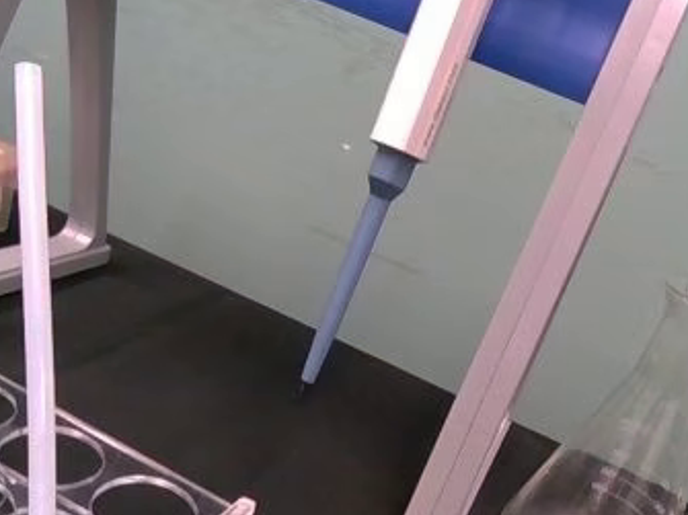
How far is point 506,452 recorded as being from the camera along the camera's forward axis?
0.459 metres

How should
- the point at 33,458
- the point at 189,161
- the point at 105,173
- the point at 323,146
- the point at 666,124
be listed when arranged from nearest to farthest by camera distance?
the point at 33,458 < the point at 105,173 < the point at 666,124 < the point at 323,146 < the point at 189,161

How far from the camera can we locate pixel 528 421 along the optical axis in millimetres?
761

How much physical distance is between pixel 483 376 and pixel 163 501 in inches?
5.78

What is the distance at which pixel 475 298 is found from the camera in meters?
0.767

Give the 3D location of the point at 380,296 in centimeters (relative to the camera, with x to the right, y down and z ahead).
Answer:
(3.8, 4.0, 80.5)

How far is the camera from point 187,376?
1.450 ft

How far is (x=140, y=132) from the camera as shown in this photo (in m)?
0.879

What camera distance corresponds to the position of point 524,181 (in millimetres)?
726

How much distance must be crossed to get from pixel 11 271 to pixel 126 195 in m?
0.448

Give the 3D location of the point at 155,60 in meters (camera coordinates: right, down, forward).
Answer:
(-0.186, -0.193, 0.853)

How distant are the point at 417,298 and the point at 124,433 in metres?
0.447

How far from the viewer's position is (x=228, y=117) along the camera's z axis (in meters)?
0.832

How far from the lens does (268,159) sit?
32.42 inches

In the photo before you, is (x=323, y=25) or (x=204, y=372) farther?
(x=323, y=25)

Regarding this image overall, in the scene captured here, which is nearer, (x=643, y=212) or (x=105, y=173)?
(x=105, y=173)

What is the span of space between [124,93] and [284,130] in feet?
0.612

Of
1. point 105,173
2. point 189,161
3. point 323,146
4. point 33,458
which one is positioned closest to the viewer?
point 33,458

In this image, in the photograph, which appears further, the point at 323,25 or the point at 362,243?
the point at 323,25

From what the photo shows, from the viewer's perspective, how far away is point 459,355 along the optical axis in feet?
2.577

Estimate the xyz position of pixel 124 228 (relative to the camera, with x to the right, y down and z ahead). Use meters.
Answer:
(-0.238, -0.028, 0.915)

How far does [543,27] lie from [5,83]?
0.771m

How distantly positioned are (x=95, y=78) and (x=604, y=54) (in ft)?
0.935
